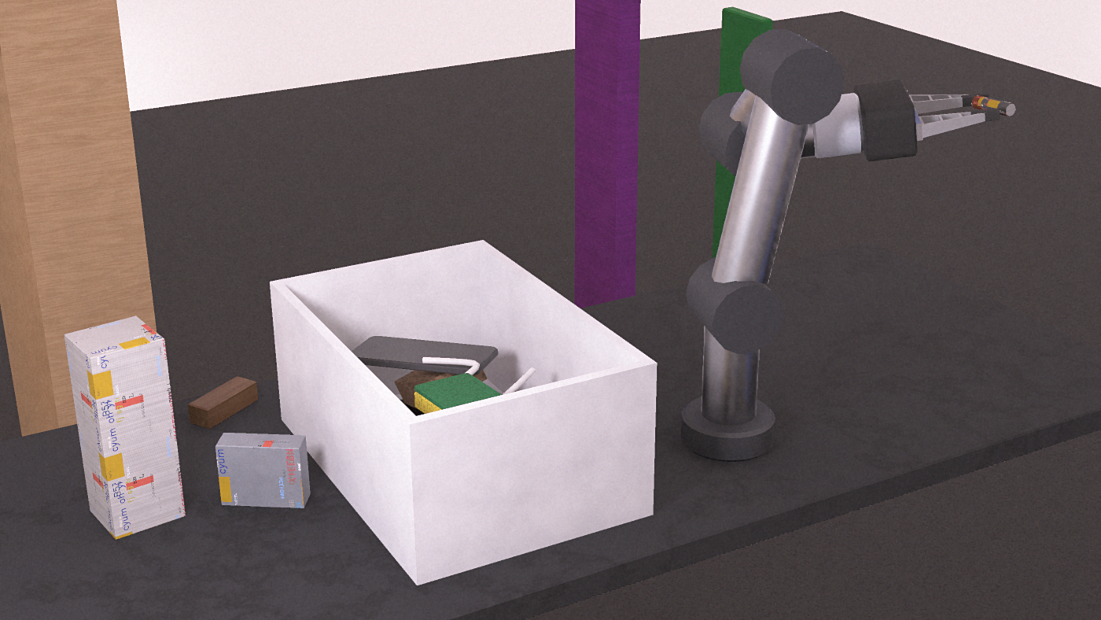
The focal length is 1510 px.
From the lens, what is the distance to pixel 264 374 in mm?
3817

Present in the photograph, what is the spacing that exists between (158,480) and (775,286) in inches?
36.43

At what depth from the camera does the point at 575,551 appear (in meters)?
1.46

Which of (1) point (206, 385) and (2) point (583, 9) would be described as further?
(1) point (206, 385)

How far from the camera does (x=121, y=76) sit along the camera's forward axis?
103.06 inches

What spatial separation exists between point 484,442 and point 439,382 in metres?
0.16

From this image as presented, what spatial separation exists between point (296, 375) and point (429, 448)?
319 mm

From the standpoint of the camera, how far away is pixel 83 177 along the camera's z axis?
8.685 feet

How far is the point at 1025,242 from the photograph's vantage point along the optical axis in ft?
15.21

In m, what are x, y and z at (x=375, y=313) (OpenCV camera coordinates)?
(-0.199, 0.004, 1.712)

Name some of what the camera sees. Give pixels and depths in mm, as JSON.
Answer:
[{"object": "box", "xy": [263, 470], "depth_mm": 1521}]

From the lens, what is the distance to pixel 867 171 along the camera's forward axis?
528.2 cm

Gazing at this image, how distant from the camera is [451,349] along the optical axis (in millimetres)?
1654

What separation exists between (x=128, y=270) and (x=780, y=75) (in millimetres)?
1632

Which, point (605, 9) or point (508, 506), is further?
point (605, 9)

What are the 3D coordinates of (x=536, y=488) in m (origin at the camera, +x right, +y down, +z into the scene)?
(-0.013, 0.170, 1.437)

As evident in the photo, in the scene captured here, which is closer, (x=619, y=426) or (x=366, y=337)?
(x=619, y=426)

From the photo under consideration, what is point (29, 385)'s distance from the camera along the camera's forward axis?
3.03 metres
